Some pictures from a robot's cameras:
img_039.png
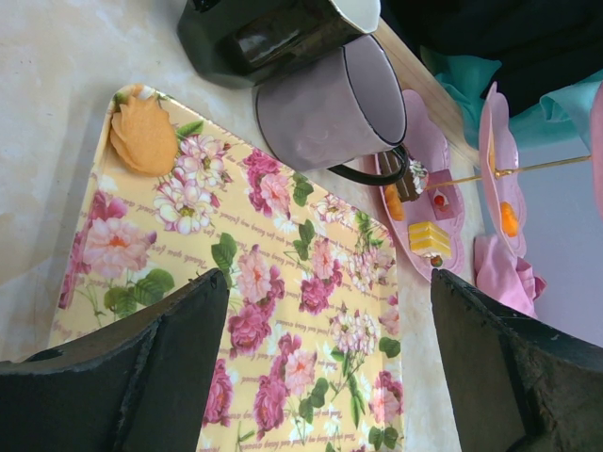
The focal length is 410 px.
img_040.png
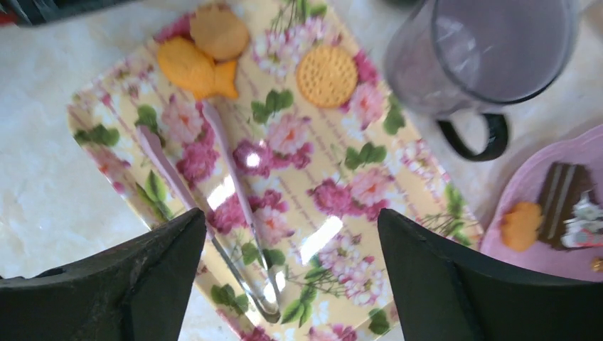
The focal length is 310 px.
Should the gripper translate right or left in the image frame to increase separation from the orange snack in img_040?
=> Left
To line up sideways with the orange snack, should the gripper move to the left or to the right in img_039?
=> Right
